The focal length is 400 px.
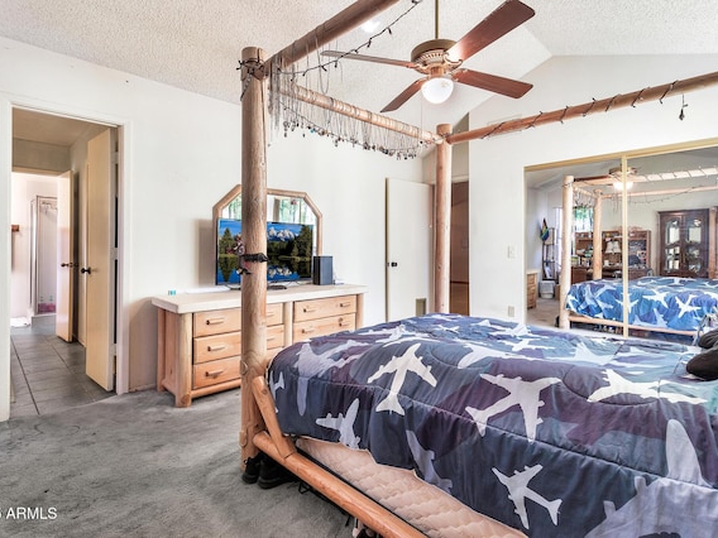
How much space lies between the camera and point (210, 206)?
3466mm

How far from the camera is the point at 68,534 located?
1580mm

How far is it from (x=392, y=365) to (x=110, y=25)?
287 centimetres

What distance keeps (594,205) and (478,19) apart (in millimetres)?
2061

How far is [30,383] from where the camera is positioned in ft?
11.0

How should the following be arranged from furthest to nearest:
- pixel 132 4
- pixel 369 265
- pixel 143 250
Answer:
pixel 369 265 → pixel 143 250 → pixel 132 4

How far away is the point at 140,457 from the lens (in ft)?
7.07

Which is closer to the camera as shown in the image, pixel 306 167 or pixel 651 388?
pixel 651 388

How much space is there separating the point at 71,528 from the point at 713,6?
4654 mm

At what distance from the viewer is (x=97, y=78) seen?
2.92 m

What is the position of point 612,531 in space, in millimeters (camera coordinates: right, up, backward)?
(567, -586, -871)

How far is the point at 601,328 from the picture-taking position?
388 cm

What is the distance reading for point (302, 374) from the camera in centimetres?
162

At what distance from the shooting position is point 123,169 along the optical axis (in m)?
3.04

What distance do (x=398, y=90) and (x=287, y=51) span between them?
2534mm

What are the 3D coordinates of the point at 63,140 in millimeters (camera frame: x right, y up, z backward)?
(-3269, 1425, -4510)

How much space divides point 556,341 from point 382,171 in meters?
3.56

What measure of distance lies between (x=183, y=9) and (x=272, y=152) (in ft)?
4.47

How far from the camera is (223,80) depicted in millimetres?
3285

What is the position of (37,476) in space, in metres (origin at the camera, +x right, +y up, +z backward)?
(-1.57, -1.02, -1.99)

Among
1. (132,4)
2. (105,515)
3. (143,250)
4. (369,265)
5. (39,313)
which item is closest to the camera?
(105,515)

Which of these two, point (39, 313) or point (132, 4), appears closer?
point (132, 4)

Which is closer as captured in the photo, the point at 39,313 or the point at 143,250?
the point at 143,250
